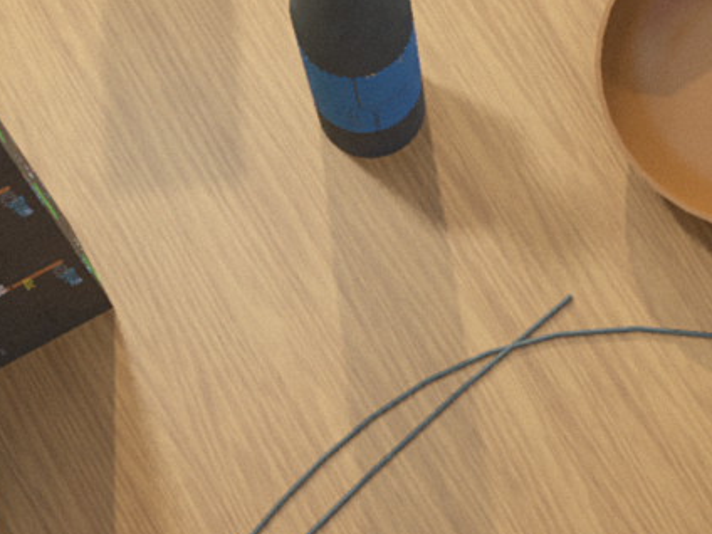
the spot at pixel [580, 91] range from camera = 117 cm.
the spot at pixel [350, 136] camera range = 114 cm.
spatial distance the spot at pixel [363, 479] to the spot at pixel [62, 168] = 24 cm.
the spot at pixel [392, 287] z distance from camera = 114 cm.
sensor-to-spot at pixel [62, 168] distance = 118 cm.
